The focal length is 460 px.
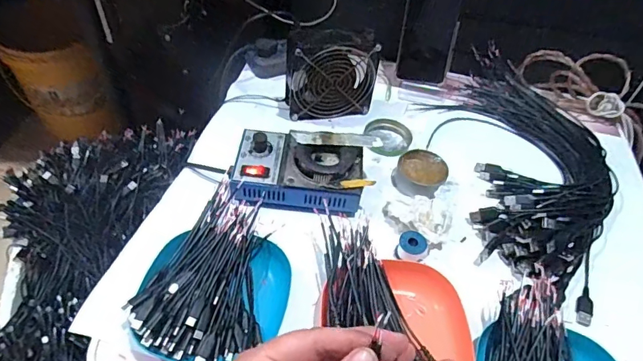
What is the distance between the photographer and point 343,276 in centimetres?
44.6

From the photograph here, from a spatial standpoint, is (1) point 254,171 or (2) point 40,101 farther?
(2) point 40,101

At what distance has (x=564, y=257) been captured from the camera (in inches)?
19.65

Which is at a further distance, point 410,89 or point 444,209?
point 410,89

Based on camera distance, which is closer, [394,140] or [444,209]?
[444,209]

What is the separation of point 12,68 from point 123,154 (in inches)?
19.27

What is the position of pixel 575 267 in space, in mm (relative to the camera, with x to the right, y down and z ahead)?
(287, 99, 516)

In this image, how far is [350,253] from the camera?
1.494 ft

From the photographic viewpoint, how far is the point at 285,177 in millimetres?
519

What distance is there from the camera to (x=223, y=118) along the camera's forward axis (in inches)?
24.68

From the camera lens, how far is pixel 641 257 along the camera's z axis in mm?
531

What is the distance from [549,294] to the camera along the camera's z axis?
1.443 feet

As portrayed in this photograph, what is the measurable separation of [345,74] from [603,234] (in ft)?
1.233

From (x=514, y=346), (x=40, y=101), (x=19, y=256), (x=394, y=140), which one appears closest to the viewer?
(x=514, y=346)

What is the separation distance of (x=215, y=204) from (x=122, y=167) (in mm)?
415

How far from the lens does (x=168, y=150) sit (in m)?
0.869

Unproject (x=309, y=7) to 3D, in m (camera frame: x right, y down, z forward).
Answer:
(-0.018, -0.263, 0.694)

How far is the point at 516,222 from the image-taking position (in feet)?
1.736

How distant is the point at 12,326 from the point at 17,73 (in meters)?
0.675

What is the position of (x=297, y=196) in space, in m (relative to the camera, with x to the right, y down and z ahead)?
(-0.027, 0.017, 0.509)

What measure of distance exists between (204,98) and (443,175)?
18.63 inches

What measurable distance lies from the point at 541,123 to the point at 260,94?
41.0 centimetres

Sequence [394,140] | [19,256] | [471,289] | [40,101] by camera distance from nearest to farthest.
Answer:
[471,289] < [394,140] < [19,256] < [40,101]
